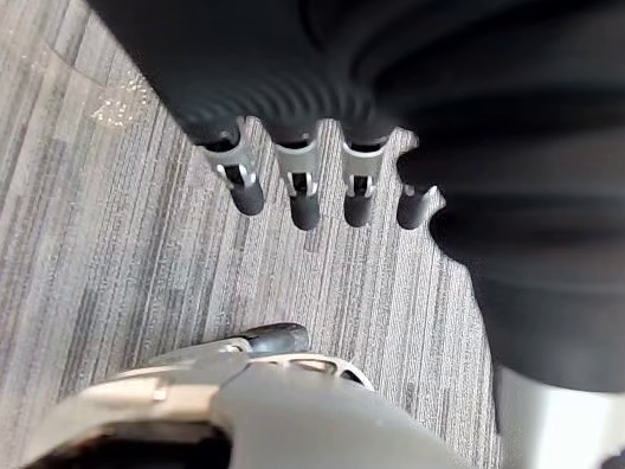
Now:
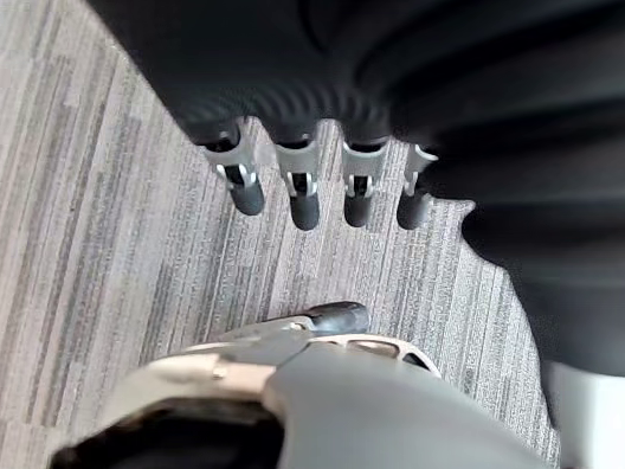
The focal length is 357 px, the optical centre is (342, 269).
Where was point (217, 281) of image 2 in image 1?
[146, 305]
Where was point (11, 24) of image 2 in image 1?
out of view
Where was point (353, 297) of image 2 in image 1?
[292, 317]
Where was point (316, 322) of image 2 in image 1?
[253, 344]
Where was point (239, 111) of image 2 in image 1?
on the gripper
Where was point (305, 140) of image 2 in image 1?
on the gripper
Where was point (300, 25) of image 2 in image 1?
on the gripper
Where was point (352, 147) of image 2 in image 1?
on the gripper
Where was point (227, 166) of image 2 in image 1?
on the gripper
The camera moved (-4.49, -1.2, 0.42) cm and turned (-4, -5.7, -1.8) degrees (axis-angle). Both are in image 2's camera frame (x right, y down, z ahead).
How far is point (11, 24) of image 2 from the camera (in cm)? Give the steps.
Match in image 1: out of view, so can't triangulate
Depth by eye ≈ 58.6 cm
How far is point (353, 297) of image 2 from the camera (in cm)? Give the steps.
Match in image 1: (292, 317)
Lens distortion: small
Corrected for the turn = (292, 317) rotated by (4, 5.7, 1.8) degrees = (327, 290)
Shift in x = 327 - 353 = -26 px
Pixels from centre = 327 - 342 = -15 px
Depth = (focal length × move right - pixels from centre × move ahead) / shift = (357 × (-4.49) - (-15) × 0.42) / (-26) = (-1602.93 - (-6.3)) / (-26) = -1596.63 / (-26) = 61.4 cm
